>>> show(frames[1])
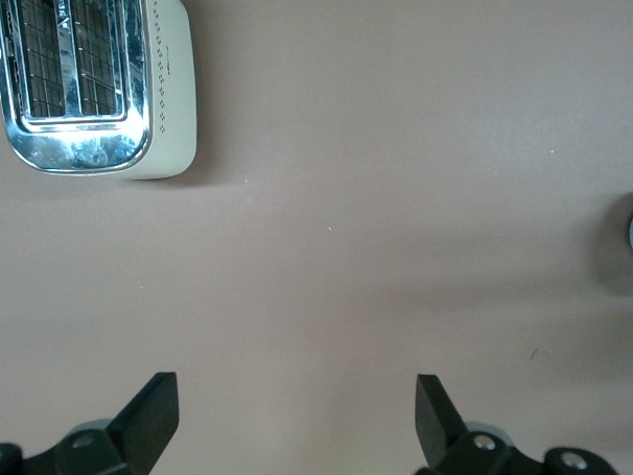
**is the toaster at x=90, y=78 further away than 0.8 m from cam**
no

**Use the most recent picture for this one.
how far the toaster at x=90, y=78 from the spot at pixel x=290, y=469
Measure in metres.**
0.614

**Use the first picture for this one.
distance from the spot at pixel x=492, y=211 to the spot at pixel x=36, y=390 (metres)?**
0.755

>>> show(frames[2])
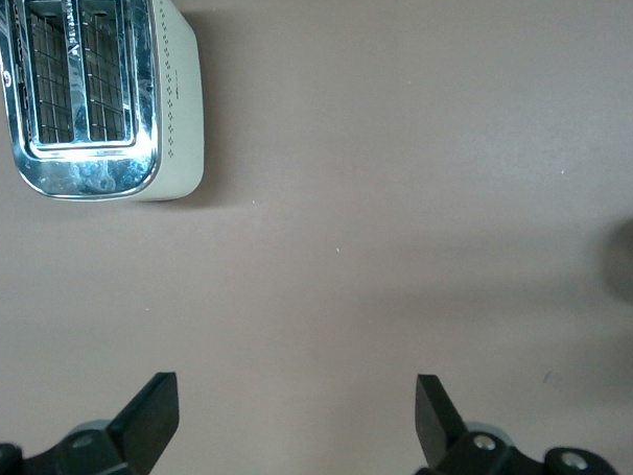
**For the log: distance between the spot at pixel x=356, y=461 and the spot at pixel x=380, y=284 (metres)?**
0.283

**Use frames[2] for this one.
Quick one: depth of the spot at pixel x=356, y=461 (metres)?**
0.618

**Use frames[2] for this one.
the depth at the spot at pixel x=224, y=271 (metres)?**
0.595

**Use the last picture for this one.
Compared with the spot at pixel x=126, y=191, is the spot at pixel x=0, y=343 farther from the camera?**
yes

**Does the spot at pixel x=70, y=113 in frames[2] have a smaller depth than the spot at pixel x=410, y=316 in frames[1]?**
yes

